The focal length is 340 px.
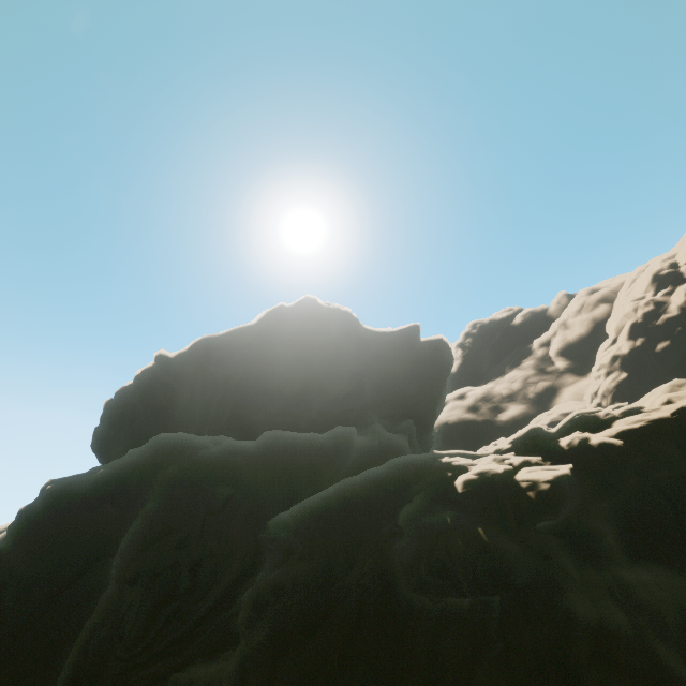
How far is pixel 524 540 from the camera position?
12203 mm

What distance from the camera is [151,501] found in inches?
672

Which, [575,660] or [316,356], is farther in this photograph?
[316,356]

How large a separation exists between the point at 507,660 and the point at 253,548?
39.6 feet

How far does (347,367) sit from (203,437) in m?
22.6

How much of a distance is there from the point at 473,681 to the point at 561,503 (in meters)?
6.39

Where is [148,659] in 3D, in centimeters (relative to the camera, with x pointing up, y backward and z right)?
(-1358, -1471, -834)

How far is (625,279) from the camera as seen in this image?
72.6 m

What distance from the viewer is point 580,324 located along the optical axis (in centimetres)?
7450

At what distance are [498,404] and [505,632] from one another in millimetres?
76119

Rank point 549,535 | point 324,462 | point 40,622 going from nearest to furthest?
point 549,535 → point 40,622 → point 324,462

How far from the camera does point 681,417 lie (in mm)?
14359

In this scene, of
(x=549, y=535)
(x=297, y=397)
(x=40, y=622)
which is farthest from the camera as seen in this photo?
(x=297, y=397)

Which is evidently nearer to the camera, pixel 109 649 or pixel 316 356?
pixel 109 649

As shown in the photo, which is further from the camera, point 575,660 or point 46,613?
point 46,613

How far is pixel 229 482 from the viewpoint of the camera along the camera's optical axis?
18.7 m

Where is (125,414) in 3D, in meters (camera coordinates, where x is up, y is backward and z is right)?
(-8.94, -43.00, -27.21)

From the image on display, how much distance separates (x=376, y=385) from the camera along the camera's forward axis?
1785 inches

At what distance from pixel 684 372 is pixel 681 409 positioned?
4775 centimetres

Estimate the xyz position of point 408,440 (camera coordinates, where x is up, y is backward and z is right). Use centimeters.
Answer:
(-1051, -3716, 714)

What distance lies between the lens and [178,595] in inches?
595

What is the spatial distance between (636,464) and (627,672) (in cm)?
776

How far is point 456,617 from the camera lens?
12.0 meters
